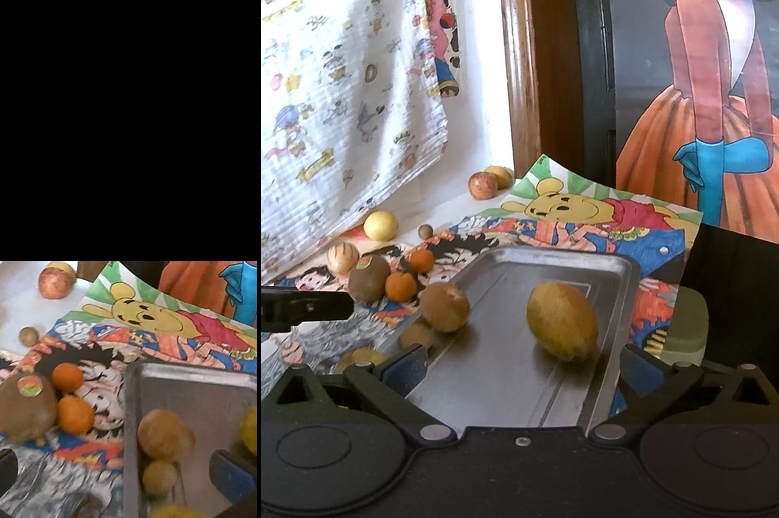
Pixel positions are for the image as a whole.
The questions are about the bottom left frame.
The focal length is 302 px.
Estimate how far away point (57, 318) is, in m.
0.49
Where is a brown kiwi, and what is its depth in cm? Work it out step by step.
Location: (26, 410)
Edges: (24, 371), (27, 441)
Apparent size = sqrt((27 - 24)^2 + (441 - 371)^2) = 70 px
Actual size ≈ 5.9 cm
Distance from the camera = focal length * actual size / apparent size = 302 * 5.9 / 70 = 25.5 cm
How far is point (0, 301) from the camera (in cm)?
49.0
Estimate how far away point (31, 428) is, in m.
0.24
